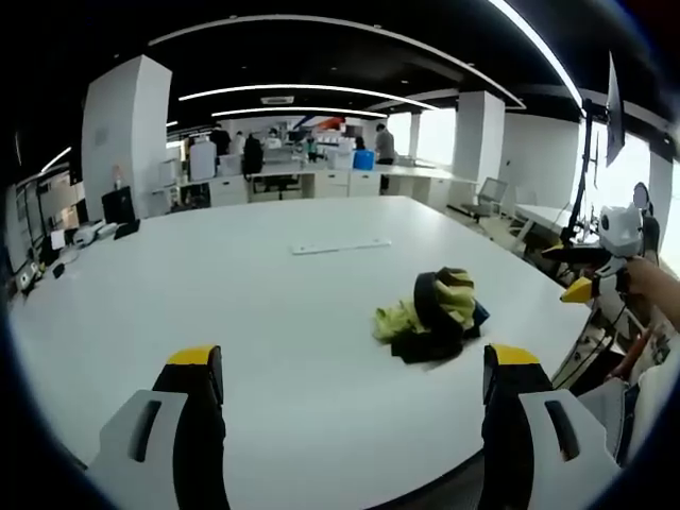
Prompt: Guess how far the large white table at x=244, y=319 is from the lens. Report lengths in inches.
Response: 14.7 in

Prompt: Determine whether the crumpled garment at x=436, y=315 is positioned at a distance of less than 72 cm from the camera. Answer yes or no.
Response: yes

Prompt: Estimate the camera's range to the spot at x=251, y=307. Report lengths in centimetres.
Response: 40.0 cm

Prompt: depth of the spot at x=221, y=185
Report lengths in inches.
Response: 80.4 in

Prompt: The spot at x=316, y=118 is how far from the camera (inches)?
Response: 225.0 in

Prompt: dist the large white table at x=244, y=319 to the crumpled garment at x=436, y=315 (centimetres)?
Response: 33.2 cm

